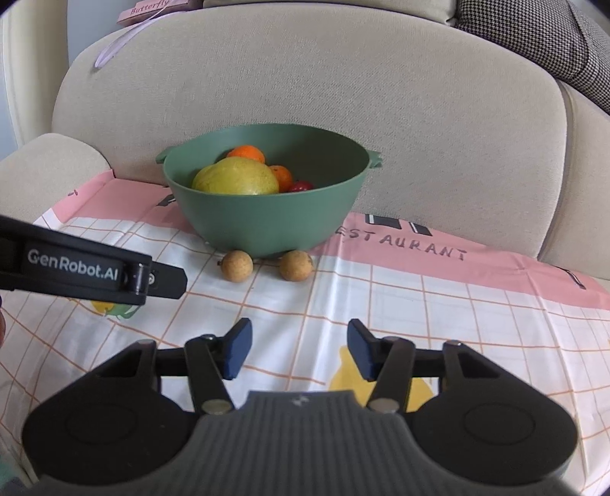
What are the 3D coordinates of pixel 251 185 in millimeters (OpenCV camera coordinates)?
(-40, -53, 205)

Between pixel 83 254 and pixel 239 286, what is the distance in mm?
151

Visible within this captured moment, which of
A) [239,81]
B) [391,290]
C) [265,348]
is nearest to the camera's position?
[265,348]

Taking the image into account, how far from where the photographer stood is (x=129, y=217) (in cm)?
28.8

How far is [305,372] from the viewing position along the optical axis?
0.567 ft

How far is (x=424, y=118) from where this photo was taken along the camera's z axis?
0.980 feet

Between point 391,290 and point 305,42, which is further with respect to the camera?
point 305,42

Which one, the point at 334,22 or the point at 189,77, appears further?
the point at 189,77

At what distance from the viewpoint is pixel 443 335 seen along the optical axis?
0.20 metres

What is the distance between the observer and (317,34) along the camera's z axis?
0.28 metres

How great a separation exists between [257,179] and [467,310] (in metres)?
0.21

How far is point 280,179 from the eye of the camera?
0.32 m

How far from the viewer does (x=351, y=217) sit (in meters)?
0.33

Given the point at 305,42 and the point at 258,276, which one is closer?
the point at 258,276

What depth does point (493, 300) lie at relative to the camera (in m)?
0.23

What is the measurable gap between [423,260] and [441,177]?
0.13 meters

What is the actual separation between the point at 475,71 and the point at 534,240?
0.26 m

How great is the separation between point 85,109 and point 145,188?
25.4cm

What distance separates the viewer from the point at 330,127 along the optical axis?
32.3 centimetres

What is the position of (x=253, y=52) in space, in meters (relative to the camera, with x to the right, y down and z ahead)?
(-0.068, -0.269, 0.302)

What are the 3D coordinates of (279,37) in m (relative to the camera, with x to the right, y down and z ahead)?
(-0.034, -0.288, 0.292)

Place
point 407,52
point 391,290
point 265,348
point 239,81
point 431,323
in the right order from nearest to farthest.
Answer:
1. point 265,348
2. point 431,323
3. point 391,290
4. point 407,52
5. point 239,81

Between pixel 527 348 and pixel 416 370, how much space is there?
0.20m
